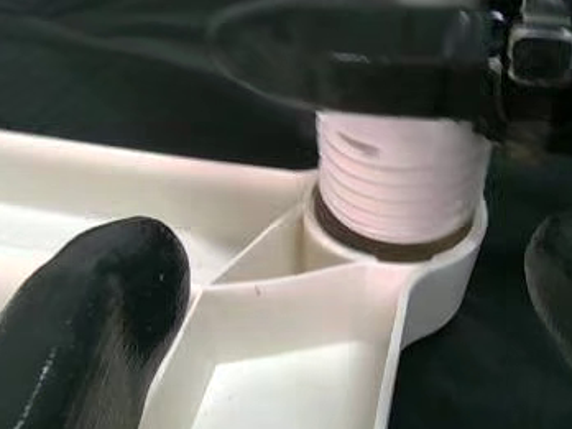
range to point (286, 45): 13.3 cm
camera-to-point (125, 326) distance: 7.8 cm
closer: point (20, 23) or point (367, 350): Point (367, 350)
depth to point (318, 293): 17.3 cm
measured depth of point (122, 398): 7.8 cm
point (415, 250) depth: 17.3 cm
